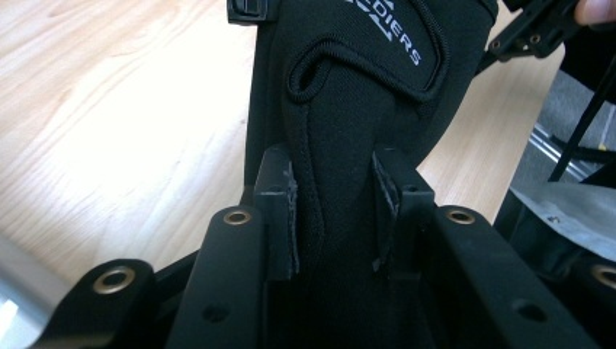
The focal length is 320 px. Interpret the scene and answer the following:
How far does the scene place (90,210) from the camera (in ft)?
0.734

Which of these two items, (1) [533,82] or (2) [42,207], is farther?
(1) [533,82]

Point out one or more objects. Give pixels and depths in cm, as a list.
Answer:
- black glove (356, 109): 9.2 cm

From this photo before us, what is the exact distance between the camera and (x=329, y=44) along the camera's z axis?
0.087 m

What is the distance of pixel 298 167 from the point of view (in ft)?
0.300

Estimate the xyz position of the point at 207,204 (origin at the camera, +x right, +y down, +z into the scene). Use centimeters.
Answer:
(-7.7, 2.3, 24.1)

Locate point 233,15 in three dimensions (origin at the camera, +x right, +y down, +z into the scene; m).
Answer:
(-0.026, -0.056, 0.110)

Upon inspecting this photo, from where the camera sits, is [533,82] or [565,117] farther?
[565,117]

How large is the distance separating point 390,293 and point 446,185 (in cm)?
22.3

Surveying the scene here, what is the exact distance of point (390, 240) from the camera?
0.277ft

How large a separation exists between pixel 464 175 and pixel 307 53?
25.4 cm

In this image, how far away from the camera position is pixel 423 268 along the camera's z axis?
0.255 feet

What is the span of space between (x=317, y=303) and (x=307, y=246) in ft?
0.059

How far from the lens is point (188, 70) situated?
0.272 metres

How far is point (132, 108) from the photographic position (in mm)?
253

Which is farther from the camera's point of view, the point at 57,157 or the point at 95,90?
the point at 95,90

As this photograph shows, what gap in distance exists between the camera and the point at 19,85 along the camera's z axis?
24.1 centimetres

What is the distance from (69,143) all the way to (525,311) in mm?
287
